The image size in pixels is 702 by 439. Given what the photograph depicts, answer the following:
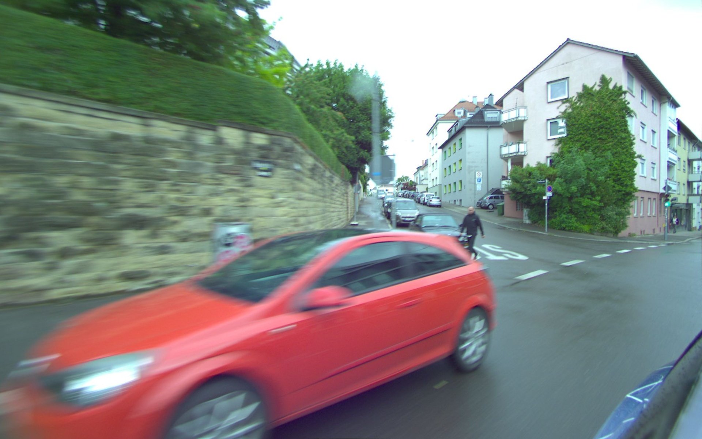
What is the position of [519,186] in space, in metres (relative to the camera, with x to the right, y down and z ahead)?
(12.47, -2.01, 26.15)

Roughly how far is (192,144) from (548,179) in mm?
23331

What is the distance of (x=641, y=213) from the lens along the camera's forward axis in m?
28.4

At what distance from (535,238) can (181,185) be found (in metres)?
17.5

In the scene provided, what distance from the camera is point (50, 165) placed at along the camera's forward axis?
17.6 feet

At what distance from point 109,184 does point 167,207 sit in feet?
2.99

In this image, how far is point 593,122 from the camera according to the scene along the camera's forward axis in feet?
85.5

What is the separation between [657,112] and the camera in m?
31.6

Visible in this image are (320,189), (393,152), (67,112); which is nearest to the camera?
(67,112)

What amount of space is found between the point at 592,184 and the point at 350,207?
1669 centimetres

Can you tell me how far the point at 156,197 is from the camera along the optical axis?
6217 mm

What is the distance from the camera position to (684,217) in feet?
137

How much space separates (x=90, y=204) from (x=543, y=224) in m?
27.8

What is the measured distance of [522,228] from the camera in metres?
24.9

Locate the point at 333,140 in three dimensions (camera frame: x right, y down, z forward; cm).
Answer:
(-72, -400, 2013)

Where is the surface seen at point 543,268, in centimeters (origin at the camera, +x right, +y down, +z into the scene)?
(528, 136, 974)

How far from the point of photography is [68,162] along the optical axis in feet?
18.0

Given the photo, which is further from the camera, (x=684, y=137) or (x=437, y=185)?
(x=437, y=185)

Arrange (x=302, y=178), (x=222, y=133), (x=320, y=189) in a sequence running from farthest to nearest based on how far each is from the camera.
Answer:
1. (x=320, y=189)
2. (x=302, y=178)
3. (x=222, y=133)

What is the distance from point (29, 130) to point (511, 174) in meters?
28.7

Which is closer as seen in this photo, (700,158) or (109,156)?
(109,156)

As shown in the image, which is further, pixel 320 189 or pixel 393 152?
pixel 320 189

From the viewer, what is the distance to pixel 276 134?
780 centimetres
